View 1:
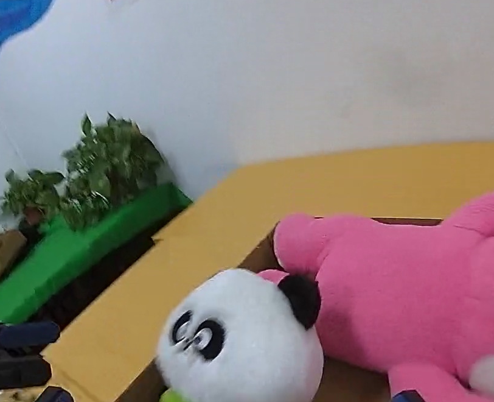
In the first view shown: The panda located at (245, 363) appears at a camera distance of 25 cm.
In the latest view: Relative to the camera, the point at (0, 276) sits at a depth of 127 cm.
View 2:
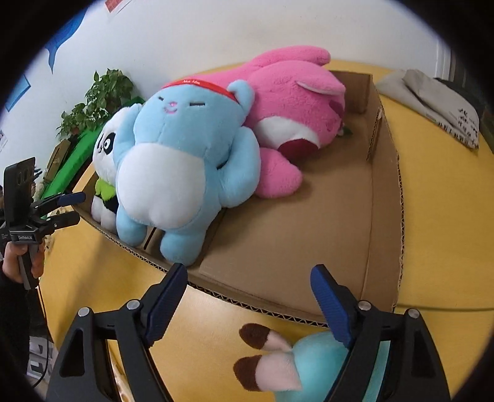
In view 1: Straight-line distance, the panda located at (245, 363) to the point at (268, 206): 54 cm.
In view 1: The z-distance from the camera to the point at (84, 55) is 127 cm.
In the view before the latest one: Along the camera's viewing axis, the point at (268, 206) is 78 cm out.
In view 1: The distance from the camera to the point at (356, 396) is 30 cm.
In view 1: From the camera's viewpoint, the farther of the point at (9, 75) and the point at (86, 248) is the point at (9, 75).
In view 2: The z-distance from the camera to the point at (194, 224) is 19 cm.
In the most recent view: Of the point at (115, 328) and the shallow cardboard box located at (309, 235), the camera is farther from the shallow cardboard box located at (309, 235).
